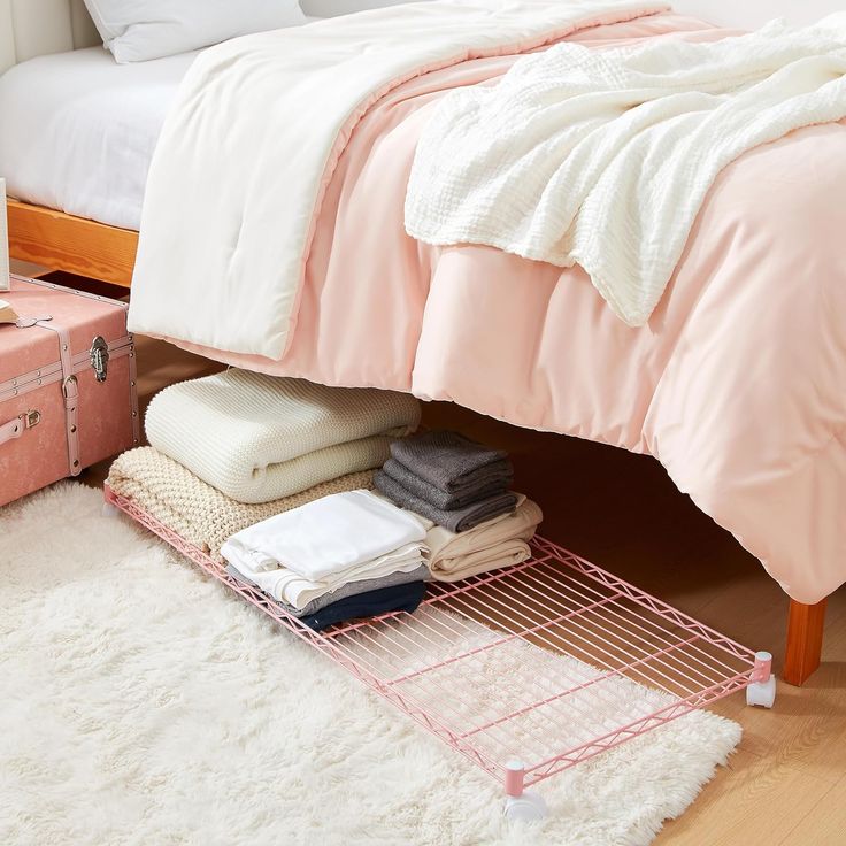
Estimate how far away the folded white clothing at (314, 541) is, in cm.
254.9
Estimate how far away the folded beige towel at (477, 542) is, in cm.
262.7
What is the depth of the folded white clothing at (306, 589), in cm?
250.4
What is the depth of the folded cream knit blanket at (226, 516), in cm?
274.2
